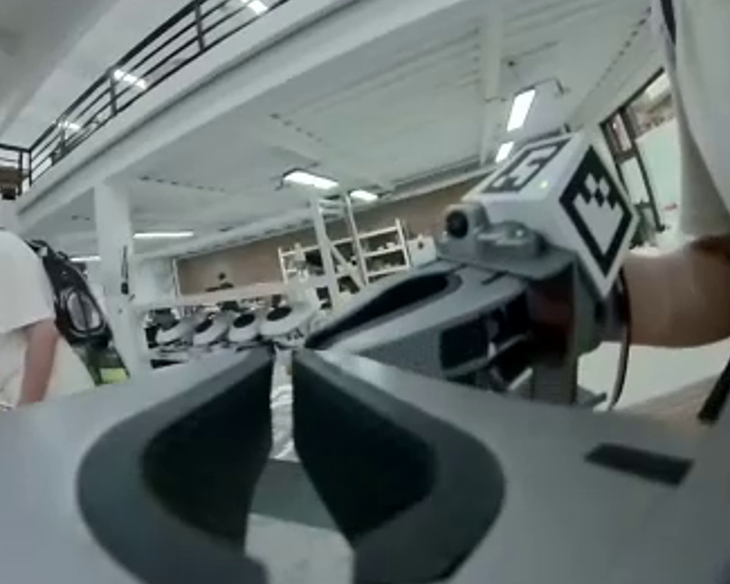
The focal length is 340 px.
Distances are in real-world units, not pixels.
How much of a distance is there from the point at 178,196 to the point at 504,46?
14.081 feet

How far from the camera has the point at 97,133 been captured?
2.11 metres

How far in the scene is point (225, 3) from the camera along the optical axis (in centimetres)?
184.0

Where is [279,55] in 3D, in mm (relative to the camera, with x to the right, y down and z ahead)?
(-466, -1402, 1630)

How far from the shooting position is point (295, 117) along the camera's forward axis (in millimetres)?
2748

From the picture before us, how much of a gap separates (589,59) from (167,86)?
4.37 meters

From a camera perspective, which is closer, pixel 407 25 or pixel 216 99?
pixel 407 25

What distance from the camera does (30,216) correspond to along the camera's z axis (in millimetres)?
2878

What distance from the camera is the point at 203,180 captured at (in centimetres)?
379.9

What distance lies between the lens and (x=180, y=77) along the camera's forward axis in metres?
1.76

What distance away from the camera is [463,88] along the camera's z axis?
299.0 cm

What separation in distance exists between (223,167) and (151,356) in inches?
89.04

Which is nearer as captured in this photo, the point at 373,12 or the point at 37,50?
the point at 373,12

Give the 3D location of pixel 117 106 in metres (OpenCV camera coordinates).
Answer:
(-2.536, -1.812, 2.501)

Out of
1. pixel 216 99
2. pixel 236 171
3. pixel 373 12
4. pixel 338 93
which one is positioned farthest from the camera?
pixel 236 171

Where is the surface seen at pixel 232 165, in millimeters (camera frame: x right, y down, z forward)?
(-1533, -1447, 3528)

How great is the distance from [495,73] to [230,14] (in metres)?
2.27

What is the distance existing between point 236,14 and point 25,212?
3.72 meters

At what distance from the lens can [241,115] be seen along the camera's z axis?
195.1 centimetres

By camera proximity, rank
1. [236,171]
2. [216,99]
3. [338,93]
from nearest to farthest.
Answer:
1. [216,99]
2. [338,93]
3. [236,171]

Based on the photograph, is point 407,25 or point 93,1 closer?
point 407,25

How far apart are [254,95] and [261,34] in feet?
1.27

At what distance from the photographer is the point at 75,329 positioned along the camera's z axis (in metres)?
0.90
